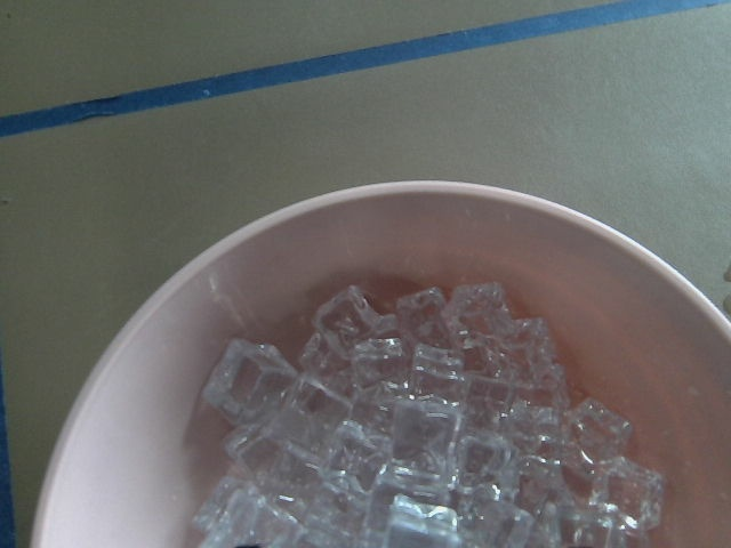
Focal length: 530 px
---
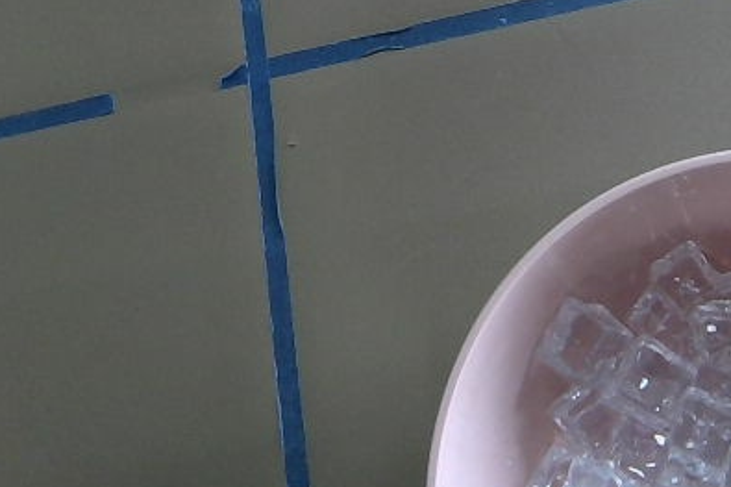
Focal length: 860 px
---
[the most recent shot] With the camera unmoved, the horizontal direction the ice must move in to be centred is left.
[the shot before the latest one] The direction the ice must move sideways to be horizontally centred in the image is right.
